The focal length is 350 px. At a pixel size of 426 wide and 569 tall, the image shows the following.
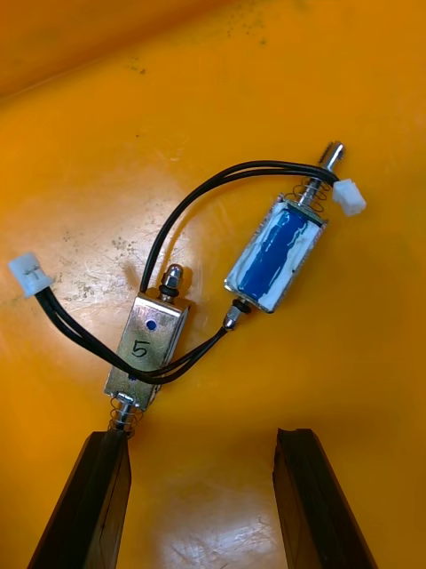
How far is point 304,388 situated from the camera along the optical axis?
0.106 meters

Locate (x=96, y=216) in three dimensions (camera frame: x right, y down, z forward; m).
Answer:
(-0.034, -0.019, 0.110)

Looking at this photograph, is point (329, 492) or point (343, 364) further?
point (343, 364)

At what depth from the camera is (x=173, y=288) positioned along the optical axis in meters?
0.101

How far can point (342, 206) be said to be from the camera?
4.04 inches

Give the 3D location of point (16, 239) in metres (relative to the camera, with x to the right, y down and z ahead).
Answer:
(-0.061, -0.012, 0.113)

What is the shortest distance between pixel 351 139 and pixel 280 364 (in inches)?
2.80

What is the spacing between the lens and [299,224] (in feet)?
0.306

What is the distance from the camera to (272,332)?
107 millimetres

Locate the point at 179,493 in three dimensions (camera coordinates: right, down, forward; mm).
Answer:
(-8, 69, 110)

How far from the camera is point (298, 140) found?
0.343 feet

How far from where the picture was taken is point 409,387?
104 mm

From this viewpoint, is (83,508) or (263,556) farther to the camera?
(263,556)

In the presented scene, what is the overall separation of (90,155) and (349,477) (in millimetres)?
128

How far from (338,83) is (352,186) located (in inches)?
1.32

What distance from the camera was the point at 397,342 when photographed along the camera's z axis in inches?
4.09

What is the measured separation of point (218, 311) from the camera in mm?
108

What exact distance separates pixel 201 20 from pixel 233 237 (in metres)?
0.067

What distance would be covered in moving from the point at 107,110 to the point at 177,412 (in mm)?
97

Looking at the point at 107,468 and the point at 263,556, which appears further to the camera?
the point at 263,556

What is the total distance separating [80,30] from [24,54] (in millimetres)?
18
